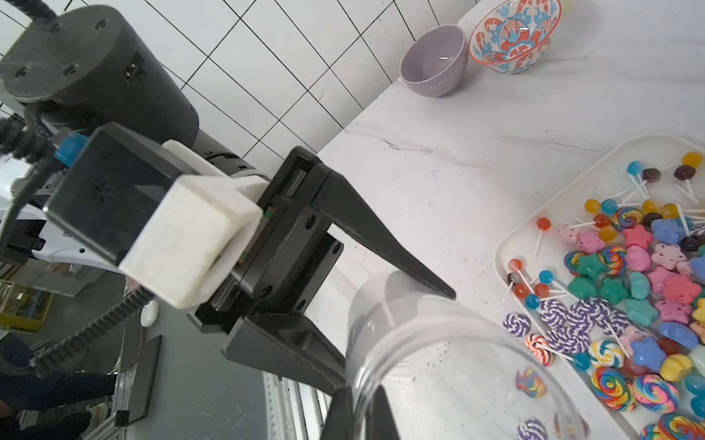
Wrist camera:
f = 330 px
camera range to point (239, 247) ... 0.11 meters.
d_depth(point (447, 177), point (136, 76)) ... 0.35 meters.
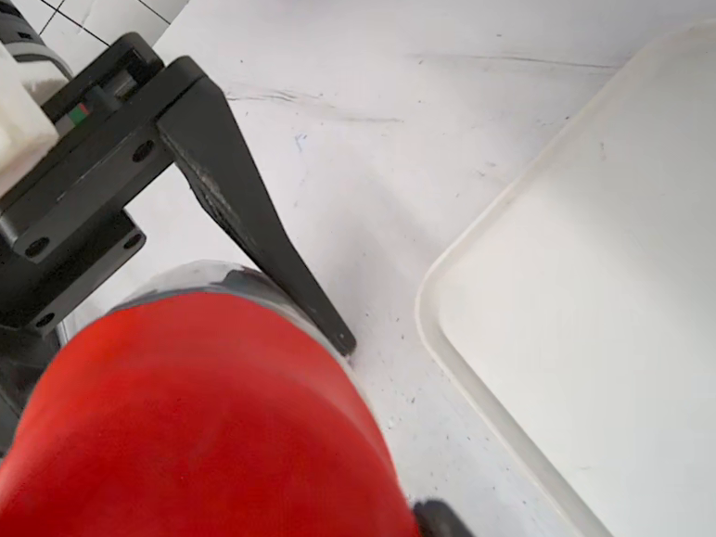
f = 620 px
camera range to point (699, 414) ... 0.33 meters.
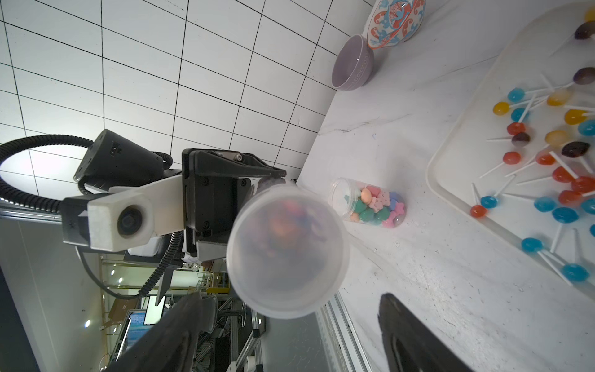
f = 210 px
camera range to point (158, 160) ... 0.24 meters.
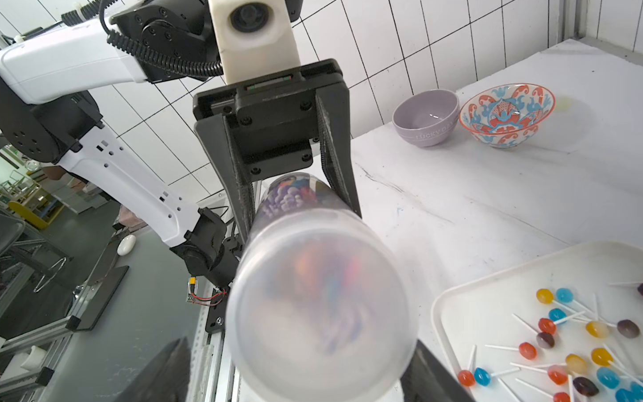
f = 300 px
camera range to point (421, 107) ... 0.60 meters.
